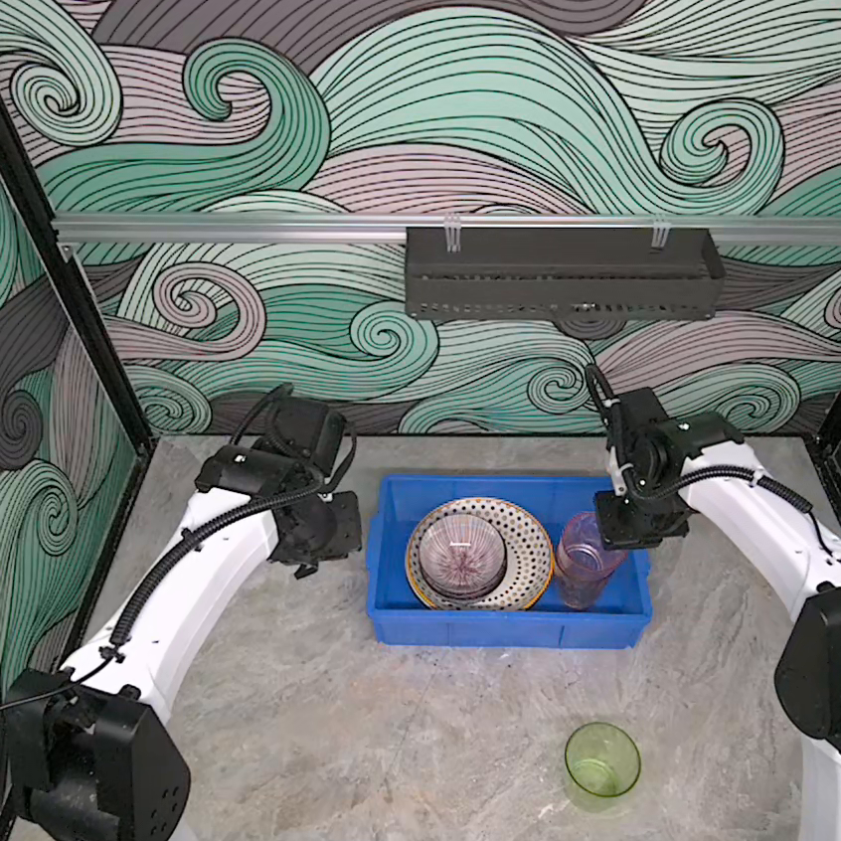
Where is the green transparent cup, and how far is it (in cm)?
(603, 760), 87.1 cm
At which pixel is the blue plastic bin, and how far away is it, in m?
(407, 616), 0.968 m
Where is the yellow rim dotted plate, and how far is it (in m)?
(529, 545), 1.037 m
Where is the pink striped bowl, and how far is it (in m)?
(462, 554), 0.987 m
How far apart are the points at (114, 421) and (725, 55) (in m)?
1.02
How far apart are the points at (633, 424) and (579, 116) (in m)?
0.40
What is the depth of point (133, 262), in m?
1.02
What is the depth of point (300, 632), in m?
1.00
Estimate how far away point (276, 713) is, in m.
0.92
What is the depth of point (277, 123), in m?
0.88
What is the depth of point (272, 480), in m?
0.57
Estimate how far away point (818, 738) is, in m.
0.56
